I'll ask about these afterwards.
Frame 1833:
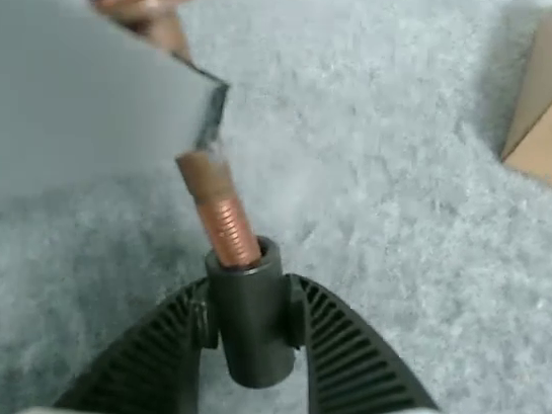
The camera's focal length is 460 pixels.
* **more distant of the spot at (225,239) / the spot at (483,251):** spot at (483,251)
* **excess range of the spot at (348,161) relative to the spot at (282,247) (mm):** 45
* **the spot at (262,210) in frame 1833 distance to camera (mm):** 238
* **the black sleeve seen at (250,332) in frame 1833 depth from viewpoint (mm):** 114
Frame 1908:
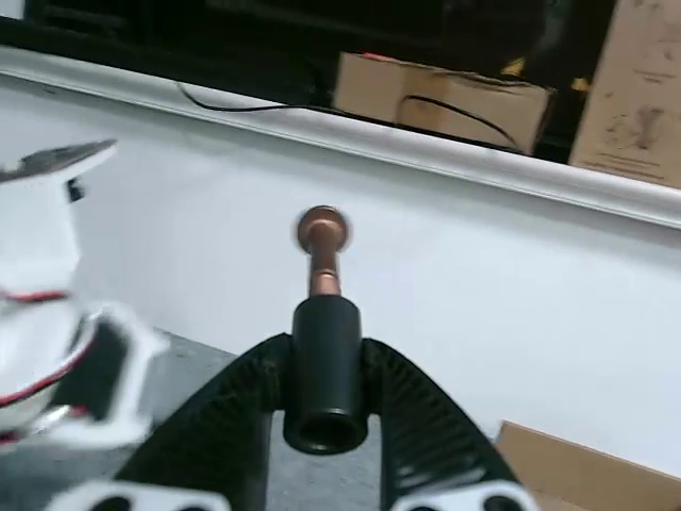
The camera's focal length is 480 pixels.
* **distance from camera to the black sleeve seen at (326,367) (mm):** 114
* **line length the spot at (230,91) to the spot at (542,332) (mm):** 382
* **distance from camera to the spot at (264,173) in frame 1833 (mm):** 255
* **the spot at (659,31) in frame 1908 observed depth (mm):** 367
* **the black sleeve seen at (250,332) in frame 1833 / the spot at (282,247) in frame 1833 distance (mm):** 112
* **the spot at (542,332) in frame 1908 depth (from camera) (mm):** 452
